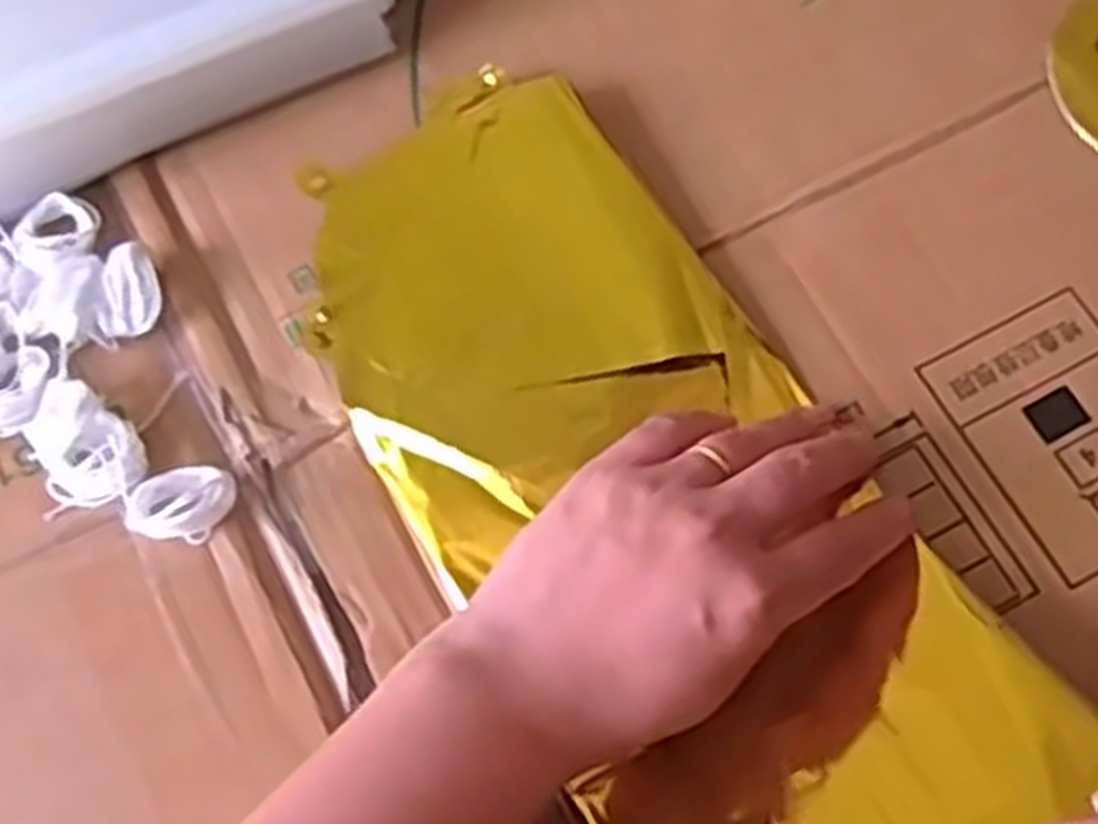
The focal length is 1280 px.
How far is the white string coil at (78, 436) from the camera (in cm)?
40.9
